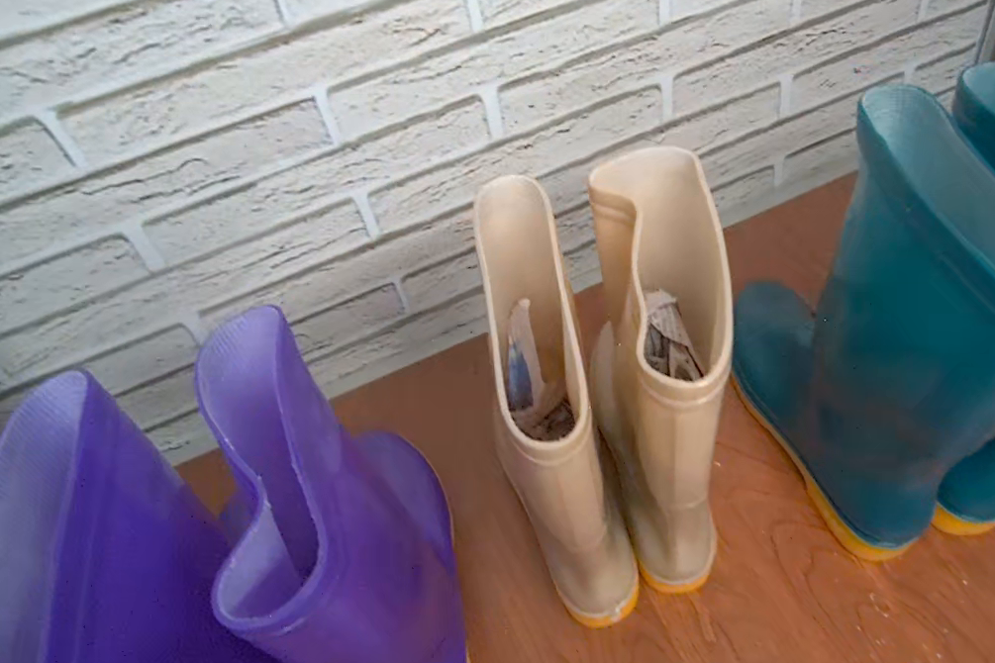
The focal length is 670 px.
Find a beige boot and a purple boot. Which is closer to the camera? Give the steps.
Beige boot: pixel (669, 407), depth ≈ 28.7 cm
Purple boot: pixel (339, 592), depth ≈ 25.1 cm
Compare the depths: 25.1 < 28.7
Closer to the camera: purple boot
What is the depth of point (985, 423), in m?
0.336
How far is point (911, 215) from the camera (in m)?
0.317
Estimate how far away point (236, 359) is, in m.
0.330
